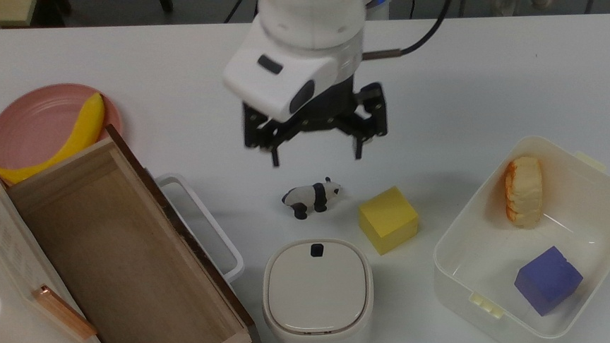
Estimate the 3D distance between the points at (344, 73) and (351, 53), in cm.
2.1
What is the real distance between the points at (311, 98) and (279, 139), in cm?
9.2
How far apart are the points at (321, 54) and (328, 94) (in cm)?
6.2
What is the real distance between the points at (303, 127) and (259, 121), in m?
0.044
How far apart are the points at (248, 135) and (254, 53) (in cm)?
13.7
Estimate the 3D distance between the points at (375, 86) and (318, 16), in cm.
16.6
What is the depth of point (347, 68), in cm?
53.5
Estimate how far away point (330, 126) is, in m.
0.634
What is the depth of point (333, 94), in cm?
56.6
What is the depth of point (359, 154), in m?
0.707
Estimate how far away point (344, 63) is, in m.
0.528
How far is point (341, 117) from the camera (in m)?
0.636
